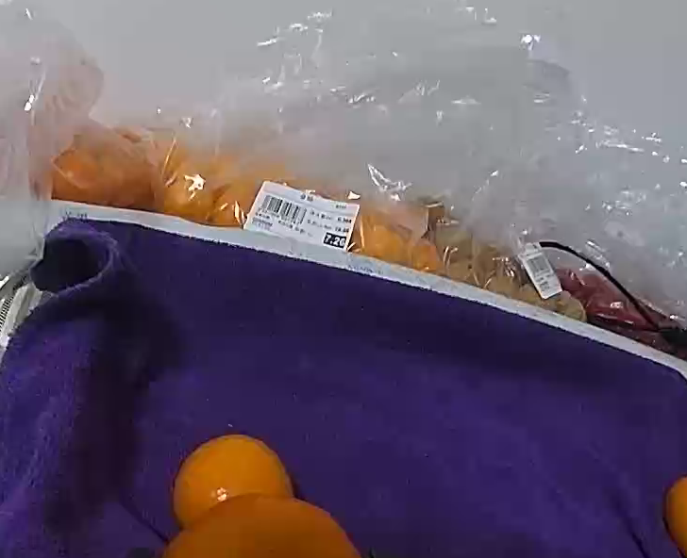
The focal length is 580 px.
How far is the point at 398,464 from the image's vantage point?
0.662 feet

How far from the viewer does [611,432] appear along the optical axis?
27.5 cm

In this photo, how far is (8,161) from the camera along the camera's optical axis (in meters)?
0.205

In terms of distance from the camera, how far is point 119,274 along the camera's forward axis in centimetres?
16.8

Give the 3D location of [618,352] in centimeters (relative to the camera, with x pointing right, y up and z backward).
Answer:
(15.6, -3.3, -30.1)

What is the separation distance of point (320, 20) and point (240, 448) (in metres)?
0.308

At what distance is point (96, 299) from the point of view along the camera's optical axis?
0.539 ft

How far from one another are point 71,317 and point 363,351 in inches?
5.12

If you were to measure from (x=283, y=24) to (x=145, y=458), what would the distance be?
0.976 feet

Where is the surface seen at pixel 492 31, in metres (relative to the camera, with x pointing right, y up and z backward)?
(0.112, 0.187, -0.393)

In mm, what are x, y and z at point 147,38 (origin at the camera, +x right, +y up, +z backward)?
(-117, 162, -338)

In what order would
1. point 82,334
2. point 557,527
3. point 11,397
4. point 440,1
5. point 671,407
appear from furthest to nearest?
point 440,1 > point 671,407 > point 557,527 > point 82,334 > point 11,397

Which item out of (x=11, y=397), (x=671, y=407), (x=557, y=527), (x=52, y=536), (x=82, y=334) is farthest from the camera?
(x=671, y=407)

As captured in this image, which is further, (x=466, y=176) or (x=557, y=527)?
(x=466, y=176)

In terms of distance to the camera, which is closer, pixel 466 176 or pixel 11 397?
pixel 11 397

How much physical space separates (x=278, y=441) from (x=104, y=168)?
0.197 meters

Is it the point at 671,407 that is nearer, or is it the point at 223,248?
the point at 223,248

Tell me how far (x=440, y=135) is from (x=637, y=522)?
27.1 cm

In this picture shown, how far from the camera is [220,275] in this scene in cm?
23.1

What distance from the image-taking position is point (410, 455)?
0.686 ft

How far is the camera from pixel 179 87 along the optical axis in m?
0.354

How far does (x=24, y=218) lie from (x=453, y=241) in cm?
24.6

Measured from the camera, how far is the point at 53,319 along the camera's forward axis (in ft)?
0.509
